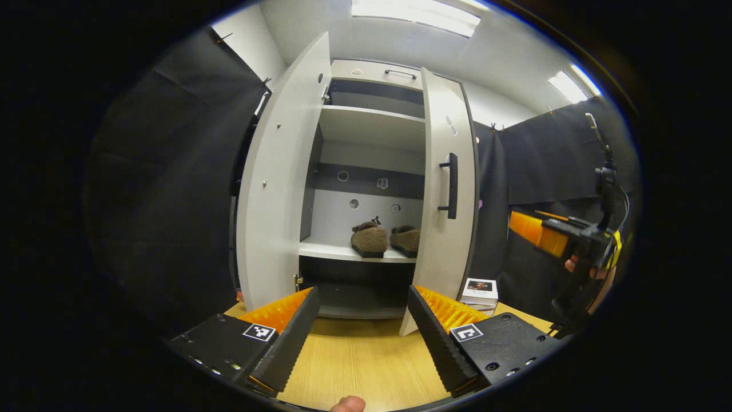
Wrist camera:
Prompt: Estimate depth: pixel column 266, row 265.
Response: That's 0.222 meters.

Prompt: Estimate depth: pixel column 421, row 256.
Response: That's 0.305 meters.

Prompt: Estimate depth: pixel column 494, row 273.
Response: That's 0.967 meters.

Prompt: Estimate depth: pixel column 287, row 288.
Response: That's 0.320 meters.

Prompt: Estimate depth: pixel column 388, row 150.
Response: That's 0.705 meters.

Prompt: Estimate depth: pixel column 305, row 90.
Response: That's 0.270 meters.

